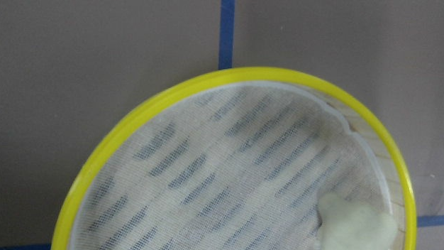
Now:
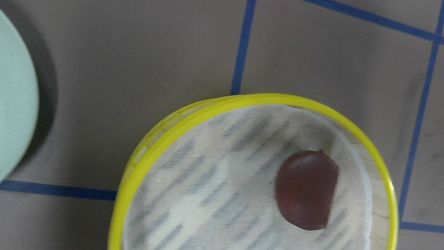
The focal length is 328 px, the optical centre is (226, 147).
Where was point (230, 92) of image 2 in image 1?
[218, 68]
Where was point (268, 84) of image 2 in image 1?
[272, 50]
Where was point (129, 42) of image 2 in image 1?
[49, 15]
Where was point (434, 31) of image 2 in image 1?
out of view
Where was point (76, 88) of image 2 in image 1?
out of view
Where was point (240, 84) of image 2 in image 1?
[230, 59]
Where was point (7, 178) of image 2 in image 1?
out of view
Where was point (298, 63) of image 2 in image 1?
[312, 13]
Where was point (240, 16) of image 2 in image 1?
out of view
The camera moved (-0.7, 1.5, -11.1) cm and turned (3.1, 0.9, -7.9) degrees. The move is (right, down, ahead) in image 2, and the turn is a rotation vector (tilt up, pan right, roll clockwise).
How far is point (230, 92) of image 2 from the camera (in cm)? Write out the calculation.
Match in image 1: (218, 68)
Lens distortion: small
With the camera's turn undone = (218, 68) rotated by (-3.1, -0.9, 7.9) degrees = (223, 86)
Disparity in x = 223 - 230 = -7 px, too small to triangulate
Depth ≈ 34.5 cm
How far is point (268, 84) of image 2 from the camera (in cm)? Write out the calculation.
Match in image 1: (272, 50)
Lens distortion: small
With the camera's turn undone = (272, 50) rotated by (-3.1, -0.9, 7.9) degrees = (278, 76)
Disparity in x = 278 - 268 = 10 px
Pixels from centre = 278 - 226 = 52 px
Depth = (focal length · move right - pixels from centre · move ahead) / disparity = (328 · (-0.7) - 52 · (-11.1)) / 10 = (-229.6 - (-577.2)) / 10 = 347.6 / 10 = 34.8 cm
